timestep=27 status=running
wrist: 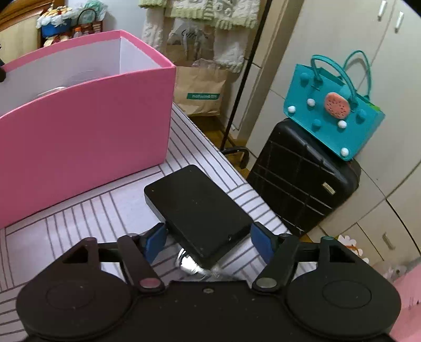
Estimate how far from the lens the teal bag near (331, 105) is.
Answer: 44.3 cm.
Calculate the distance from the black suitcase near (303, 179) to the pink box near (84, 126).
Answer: 64.1 cm.
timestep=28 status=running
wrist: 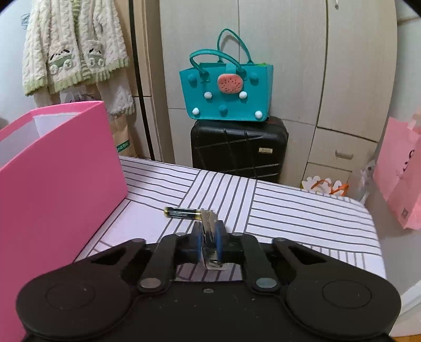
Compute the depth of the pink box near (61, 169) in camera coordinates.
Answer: 12.2 cm.
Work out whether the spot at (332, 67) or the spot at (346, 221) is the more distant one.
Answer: The spot at (332, 67).
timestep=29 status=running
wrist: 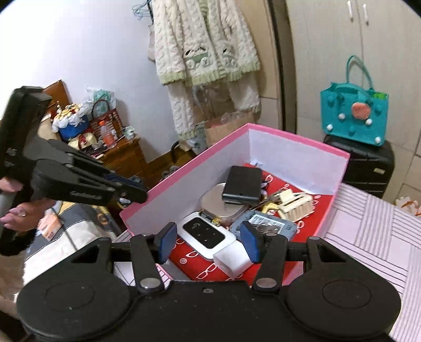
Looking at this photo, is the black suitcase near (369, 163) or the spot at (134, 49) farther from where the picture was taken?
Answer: The spot at (134, 49).
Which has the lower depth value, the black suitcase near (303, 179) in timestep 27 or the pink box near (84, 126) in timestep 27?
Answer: The pink box.
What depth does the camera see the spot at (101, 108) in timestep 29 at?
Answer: 111.7 cm.
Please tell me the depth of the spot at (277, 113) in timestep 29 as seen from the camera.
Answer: 113.6 cm.
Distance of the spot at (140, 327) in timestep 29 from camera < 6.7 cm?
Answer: Yes.
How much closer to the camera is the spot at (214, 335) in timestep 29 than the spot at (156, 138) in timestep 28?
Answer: 115.4 cm.
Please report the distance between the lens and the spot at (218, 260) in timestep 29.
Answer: 24.1 cm.
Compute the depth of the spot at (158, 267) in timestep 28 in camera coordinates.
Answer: 6.7 cm.
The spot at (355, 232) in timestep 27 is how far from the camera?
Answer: 68.5 cm.
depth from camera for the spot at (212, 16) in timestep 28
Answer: 57.9 cm.
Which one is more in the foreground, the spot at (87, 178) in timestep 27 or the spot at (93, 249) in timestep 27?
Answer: The spot at (93, 249) in timestep 27.
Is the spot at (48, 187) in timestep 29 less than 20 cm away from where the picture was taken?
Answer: Yes.
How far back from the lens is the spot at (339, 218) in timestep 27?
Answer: 74.7 cm.
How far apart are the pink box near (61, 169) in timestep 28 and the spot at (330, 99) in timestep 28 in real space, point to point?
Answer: 87.8 cm.
